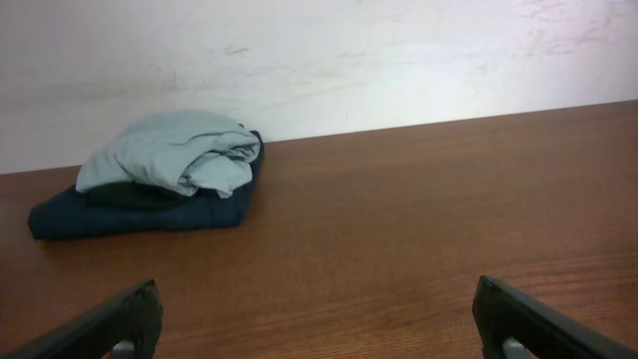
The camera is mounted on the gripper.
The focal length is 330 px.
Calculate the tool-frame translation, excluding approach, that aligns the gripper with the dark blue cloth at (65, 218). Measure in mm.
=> The gripper should go 300 mm left and 135 mm down.
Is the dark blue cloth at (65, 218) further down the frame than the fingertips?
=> No.
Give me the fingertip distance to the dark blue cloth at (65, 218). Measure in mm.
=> My estimate: 412 mm.
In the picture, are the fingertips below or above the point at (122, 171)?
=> In the picture, the fingertips are below the point at (122, 171).
